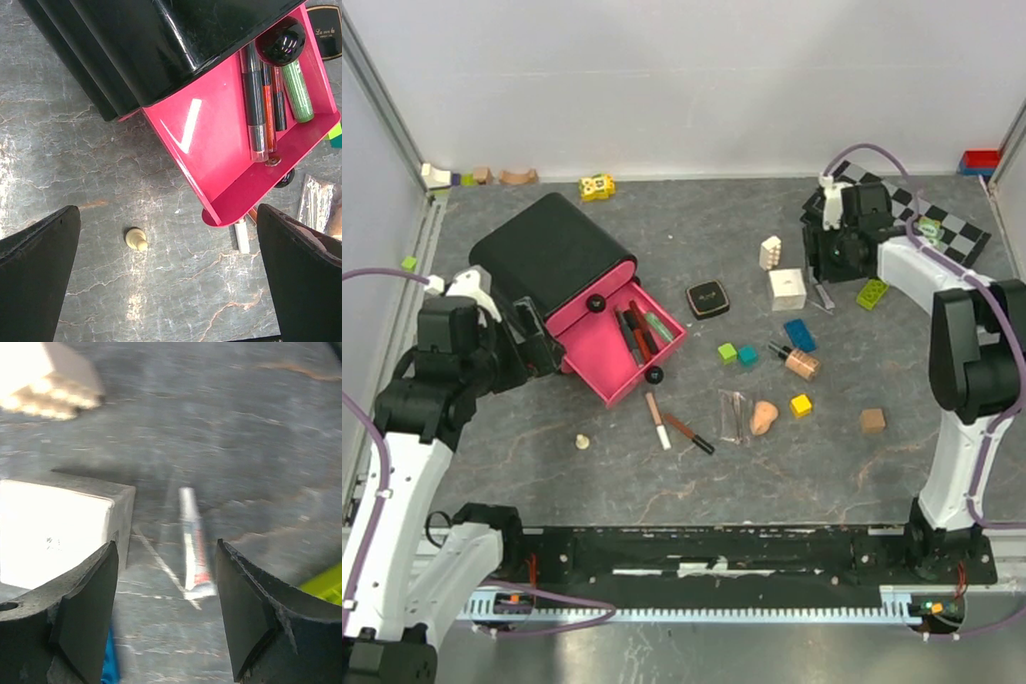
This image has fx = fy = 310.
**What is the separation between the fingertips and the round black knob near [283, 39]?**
5.0 in

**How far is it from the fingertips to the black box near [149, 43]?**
3.1 in

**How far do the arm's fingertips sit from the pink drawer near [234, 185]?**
6.3 in

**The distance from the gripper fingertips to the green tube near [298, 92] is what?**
8.7 in

